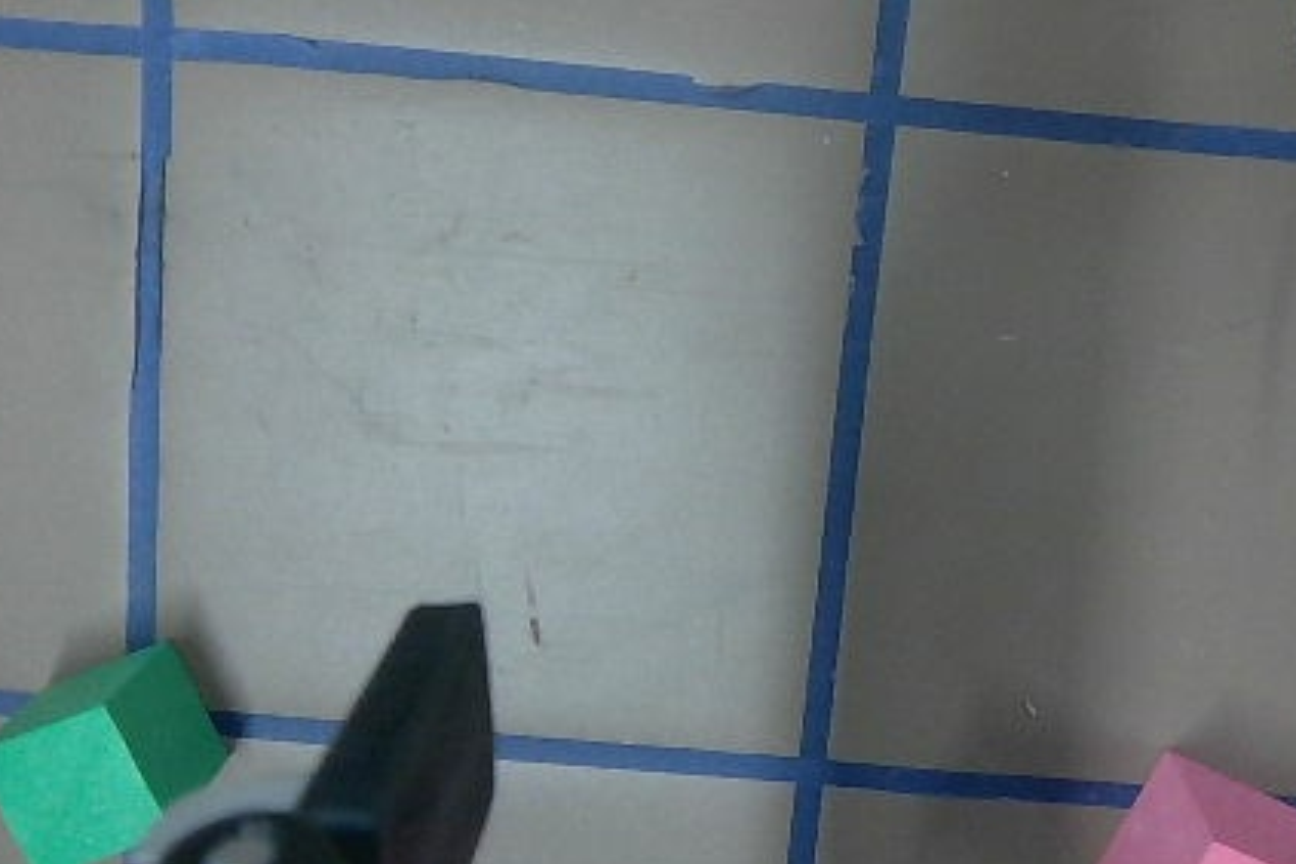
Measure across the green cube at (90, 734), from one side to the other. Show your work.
True size ~ 5.9 cm
Opposite edges: (63, 681), (140, 834)
Size in the image = sqrt((140 - 63)**2 + (834 - 681)**2) = 171 px
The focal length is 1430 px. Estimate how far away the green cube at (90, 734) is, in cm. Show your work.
Distance from the camera = focal length * true size / size in the image = 1430 * 5.9 / 171 = 49.3 cm
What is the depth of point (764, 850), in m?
0.513
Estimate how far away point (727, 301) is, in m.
0.480
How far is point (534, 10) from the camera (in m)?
0.463
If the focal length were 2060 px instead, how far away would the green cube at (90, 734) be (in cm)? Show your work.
Distance from the camera = focal length * true size / size in the image = 2060 * 5.9 / 171 = 71.1 cm
